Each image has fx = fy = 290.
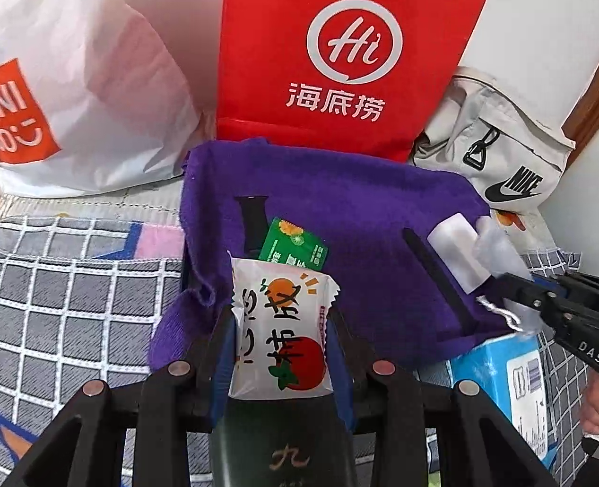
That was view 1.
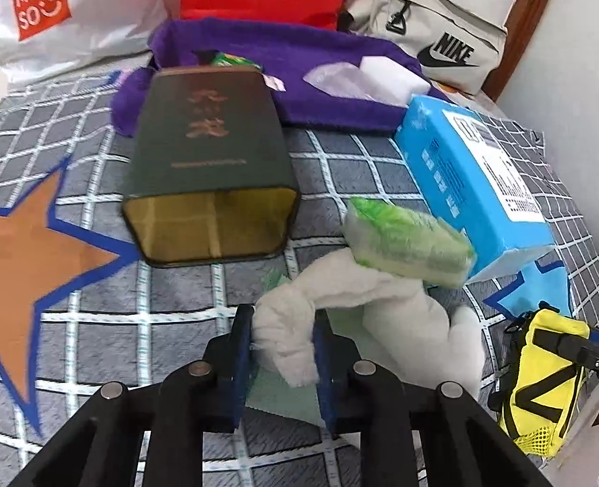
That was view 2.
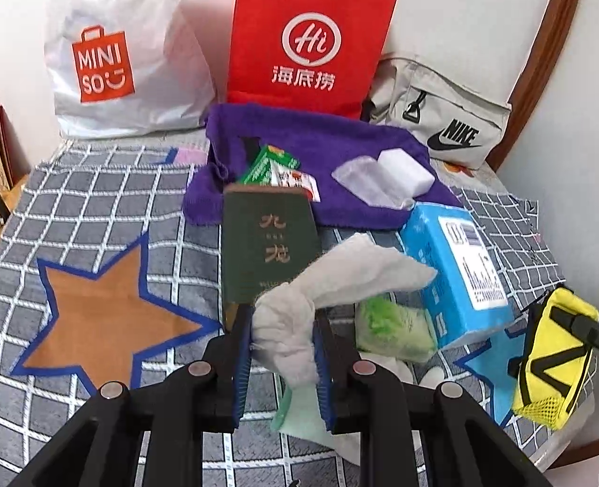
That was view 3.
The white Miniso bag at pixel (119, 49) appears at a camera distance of 227 millimetres.
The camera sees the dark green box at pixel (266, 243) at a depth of 219 millimetres.
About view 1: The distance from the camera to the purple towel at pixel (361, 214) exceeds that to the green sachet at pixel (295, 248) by 55 millimetres.
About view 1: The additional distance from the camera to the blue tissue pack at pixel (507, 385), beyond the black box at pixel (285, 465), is 55 millimetres.
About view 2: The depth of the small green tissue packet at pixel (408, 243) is 139 millimetres.
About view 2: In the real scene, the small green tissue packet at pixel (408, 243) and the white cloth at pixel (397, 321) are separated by 40 millimetres, point to point.
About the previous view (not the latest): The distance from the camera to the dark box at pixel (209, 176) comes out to 111 millimetres.
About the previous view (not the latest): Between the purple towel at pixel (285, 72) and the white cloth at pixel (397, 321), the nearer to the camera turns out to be the white cloth.
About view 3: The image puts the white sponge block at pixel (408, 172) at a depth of 393 millimetres.
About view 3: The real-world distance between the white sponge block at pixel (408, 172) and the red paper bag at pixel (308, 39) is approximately 239 millimetres.
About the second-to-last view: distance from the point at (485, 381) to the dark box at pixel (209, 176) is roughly 207 millimetres
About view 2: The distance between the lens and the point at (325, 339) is 95 millimetres.
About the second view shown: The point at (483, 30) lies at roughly 345 millimetres from the camera.
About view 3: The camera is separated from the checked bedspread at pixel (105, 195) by 282 millimetres.
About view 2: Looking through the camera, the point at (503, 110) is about 567 millimetres away.
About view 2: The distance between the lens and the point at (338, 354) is 87 millimetres.
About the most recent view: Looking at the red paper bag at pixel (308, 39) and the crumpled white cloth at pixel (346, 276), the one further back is the red paper bag.
